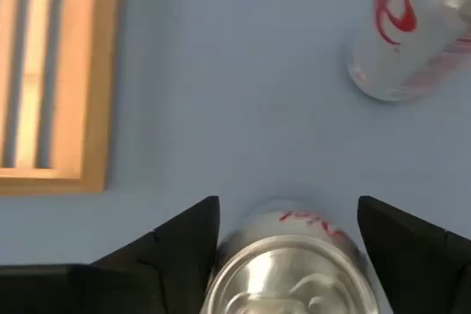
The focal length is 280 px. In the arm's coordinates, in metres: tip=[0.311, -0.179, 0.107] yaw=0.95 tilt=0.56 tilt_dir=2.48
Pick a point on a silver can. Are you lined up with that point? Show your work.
Silver can: at (286, 275)
Spot straight below the gripper: (275, 214)
Error right in the image ~ -0.003 m
Error up in the image ~ -0.021 m
Image right, in the arm's axes = (cos(yaw), sin(yaw)) = (cos(0.95), sin(0.95)) = (0.582, 0.813)
Image up, in the arm's axes = (-sin(yaw), cos(yaw)) = (-0.813, 0.582)
Move = error right * image right + error up * image up = -0.003 * (0.582, 0.813) + (-0.021) * (-0.813, 0.582) = (0.015, -0.015) m
Target = tip + move = (0.311, -0.179) + (0.015, -0.015) = (0.326, -0.194) m
Length of the move = sqrt(0.015**2 + (-0.015)**2) = 0.021 m
Lined up (within 0.02 m)? 0.021 >= 0.02, so no
